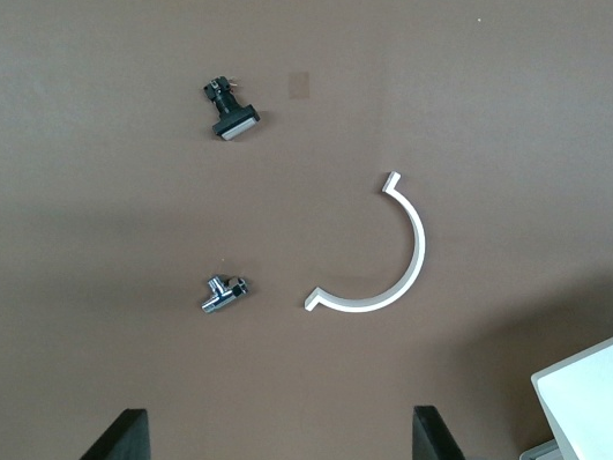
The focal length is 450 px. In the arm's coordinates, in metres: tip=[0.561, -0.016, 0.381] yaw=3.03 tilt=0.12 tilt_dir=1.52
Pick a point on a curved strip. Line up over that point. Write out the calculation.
Curved strip: pixel (320, 297)
Where the gripper would land: (300, 232)
Gap right in the image ~ 0.022 m
Gap up in the image ~ -0.076 m
Image right, in the arm's axes = (cos(yaw), sin(yaw)) = (cos(3.03), sin(3.03)) = (-0.994, 0.111)
Image up, in the arm's axes = (-sin(yaw), cos(yaw)) = (-0.111, -0.994)
Move = gap right * image right + gap up * image up = 0.022 * (-0.994, 0.111) + (-0.076) * (-0.111, -0.994) = (-0.013, 0.078) m
New position = tip + move = (0.561, -0.016) + (-0.013, 0.078) = (0.548, 0.062) m
Length of the move = sqrt((-0.013)**2 + 0.078**2) = 0.079 m
Lined up to begin with (within 0.02 m)? 0.079 >= 0.02, so no
